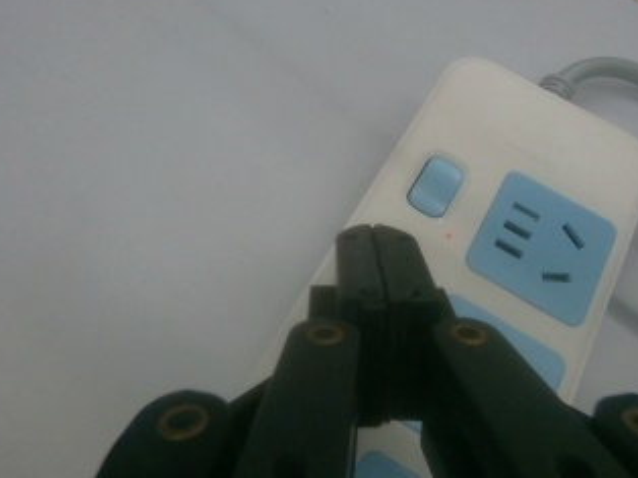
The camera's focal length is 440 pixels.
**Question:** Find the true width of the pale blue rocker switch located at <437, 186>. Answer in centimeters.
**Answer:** 1 centimeter

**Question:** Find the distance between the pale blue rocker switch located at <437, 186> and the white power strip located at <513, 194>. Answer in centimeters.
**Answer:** 2 centimeters

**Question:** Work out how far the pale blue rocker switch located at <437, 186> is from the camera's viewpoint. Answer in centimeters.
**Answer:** 12 centimeters

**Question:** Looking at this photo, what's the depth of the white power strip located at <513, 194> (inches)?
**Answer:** 5 inches

